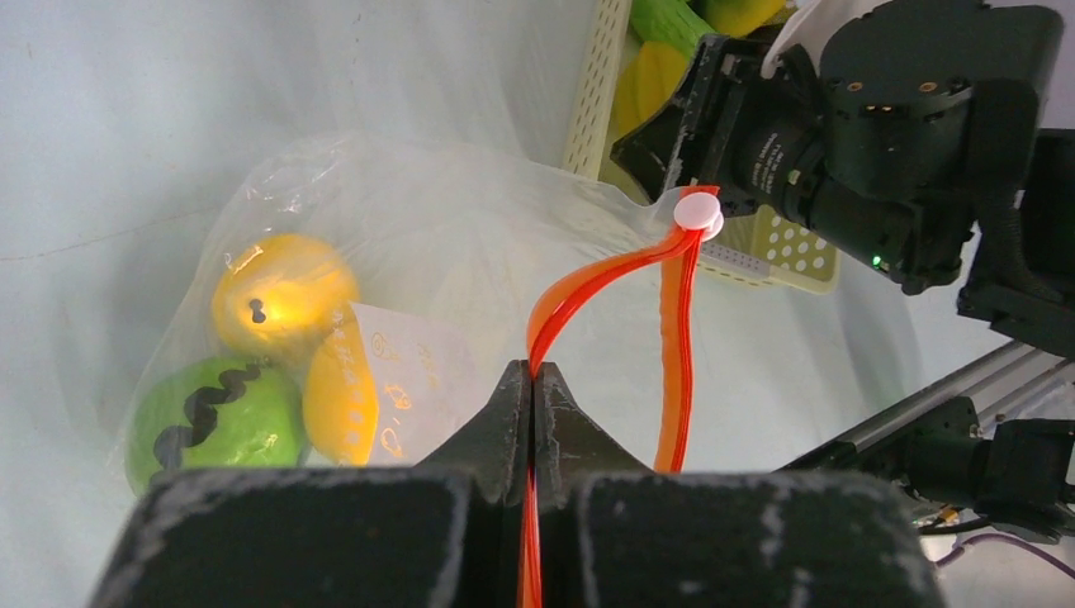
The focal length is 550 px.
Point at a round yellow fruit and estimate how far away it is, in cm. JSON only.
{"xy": [285, 294], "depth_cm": 26.9}
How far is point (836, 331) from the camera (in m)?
0.507
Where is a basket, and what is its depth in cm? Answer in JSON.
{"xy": [804, 259], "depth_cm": 41.4}
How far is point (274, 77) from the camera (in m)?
0.341
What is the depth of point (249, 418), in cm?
25.6
